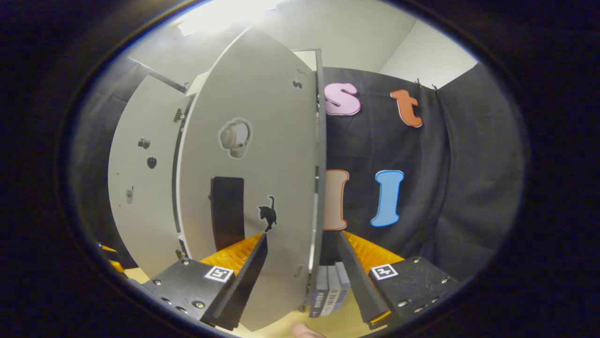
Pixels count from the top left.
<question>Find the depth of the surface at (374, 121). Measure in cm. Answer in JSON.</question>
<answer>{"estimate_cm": 64.1}</answer>
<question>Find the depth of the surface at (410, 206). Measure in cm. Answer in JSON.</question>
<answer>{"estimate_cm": 60.7}</answer>
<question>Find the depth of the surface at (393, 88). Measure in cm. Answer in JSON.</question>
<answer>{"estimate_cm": 62.9}</answer>
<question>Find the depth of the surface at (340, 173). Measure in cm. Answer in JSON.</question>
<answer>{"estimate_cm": 64.7}</answer>
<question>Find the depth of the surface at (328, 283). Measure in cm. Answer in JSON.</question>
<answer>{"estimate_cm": 34.5}</answer>
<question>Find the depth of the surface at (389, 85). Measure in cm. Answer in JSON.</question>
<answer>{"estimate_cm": 63.2}</answer>
